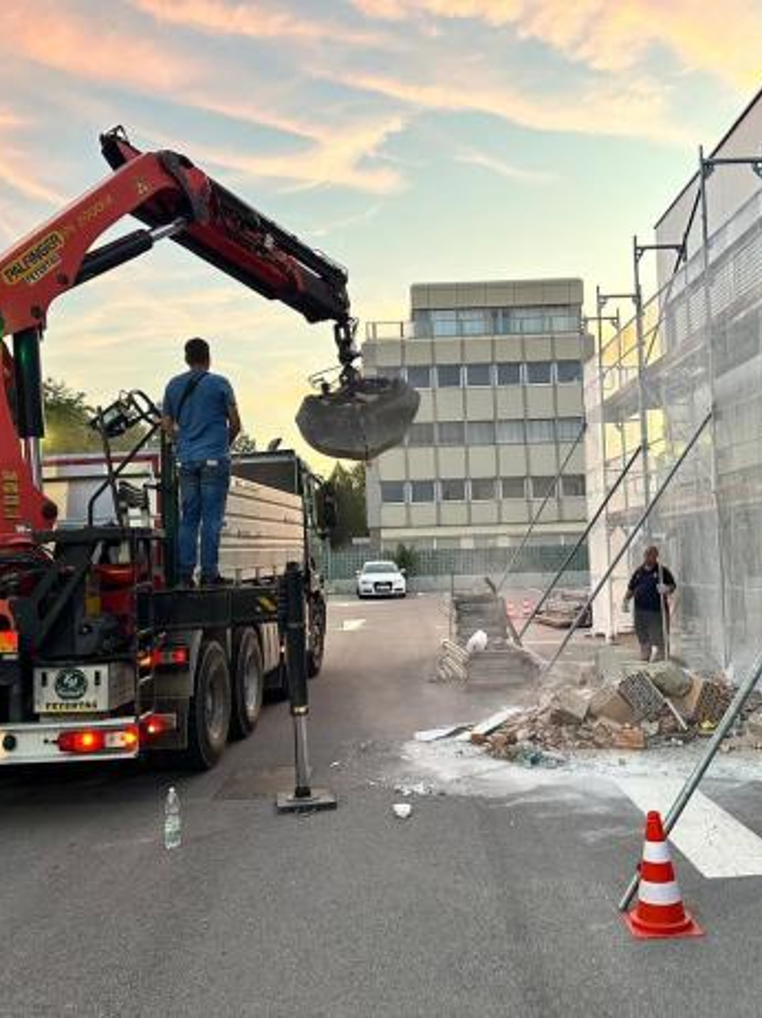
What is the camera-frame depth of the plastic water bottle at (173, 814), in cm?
570.3
